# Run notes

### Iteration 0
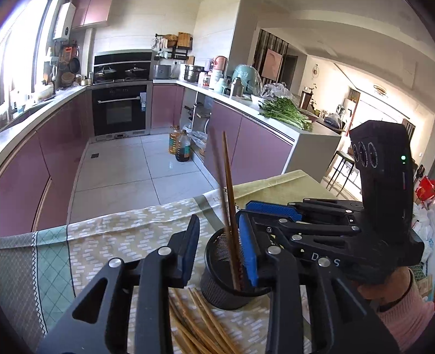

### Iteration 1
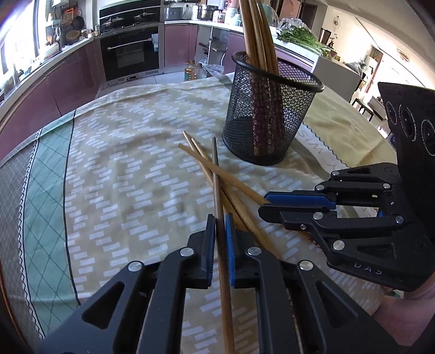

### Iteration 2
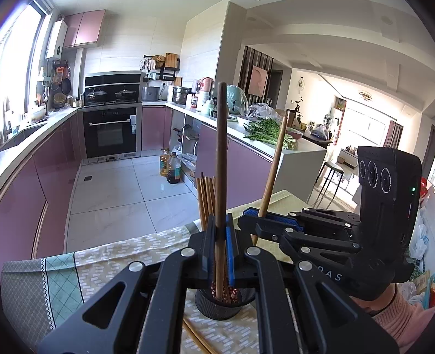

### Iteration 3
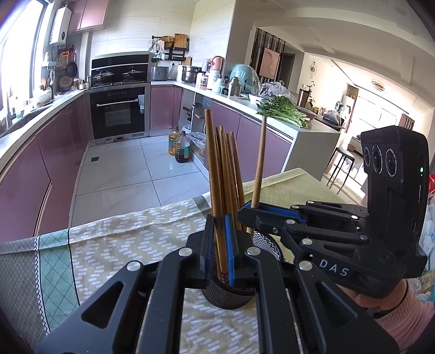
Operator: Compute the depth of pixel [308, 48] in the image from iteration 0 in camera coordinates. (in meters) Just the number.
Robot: 2.87
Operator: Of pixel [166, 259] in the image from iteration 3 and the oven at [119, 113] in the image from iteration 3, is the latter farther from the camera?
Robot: yes
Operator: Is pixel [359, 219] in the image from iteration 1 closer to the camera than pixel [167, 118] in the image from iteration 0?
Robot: yes
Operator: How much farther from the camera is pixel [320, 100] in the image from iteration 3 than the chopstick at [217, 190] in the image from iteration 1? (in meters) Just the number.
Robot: 4.09
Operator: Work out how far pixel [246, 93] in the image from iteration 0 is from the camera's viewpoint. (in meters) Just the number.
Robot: 1.52
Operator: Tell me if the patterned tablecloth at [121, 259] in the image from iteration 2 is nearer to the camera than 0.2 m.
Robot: no
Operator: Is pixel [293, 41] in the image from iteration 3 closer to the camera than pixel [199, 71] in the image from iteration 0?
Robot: no
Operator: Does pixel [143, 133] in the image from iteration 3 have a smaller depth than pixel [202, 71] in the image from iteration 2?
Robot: no
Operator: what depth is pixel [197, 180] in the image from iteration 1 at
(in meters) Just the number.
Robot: 0.15
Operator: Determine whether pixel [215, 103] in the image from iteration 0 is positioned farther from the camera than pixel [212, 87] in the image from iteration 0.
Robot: no
